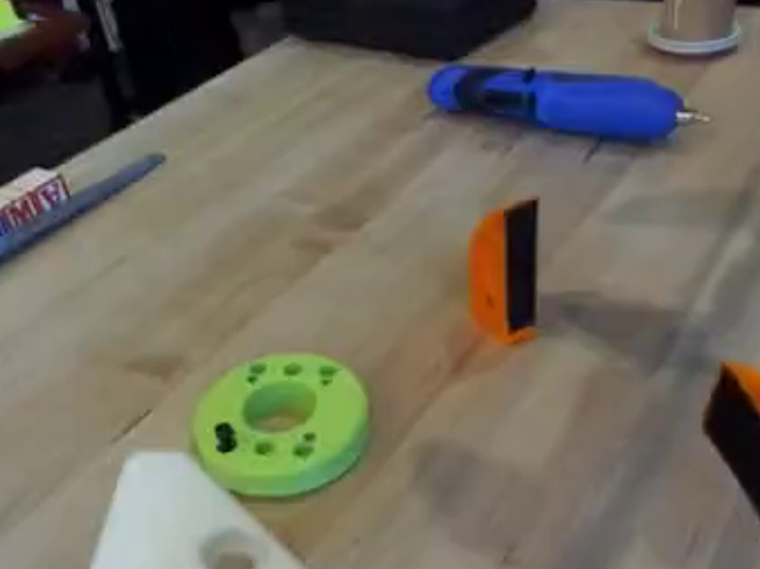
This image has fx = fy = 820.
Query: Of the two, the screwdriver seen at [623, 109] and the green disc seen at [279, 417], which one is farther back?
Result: The screwdriver.
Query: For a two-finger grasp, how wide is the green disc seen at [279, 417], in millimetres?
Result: 87 mm.
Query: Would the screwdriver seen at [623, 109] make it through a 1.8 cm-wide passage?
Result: Nope.
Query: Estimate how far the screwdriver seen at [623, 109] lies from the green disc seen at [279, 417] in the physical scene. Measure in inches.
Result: 14.3 in.
